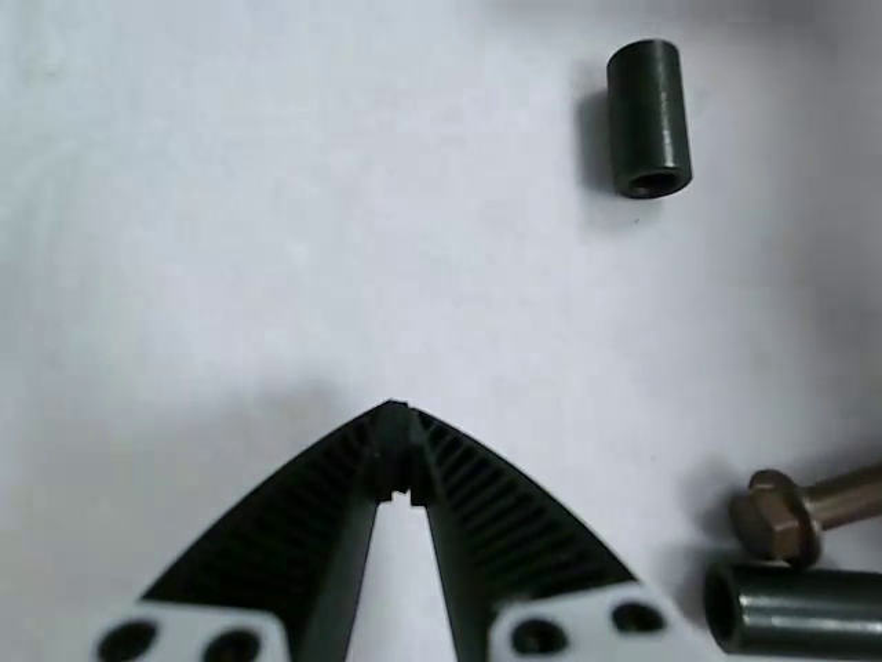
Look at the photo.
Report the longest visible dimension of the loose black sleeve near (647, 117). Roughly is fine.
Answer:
About 4 centimeters.
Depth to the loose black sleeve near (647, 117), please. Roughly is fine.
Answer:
About 15 centimeters.
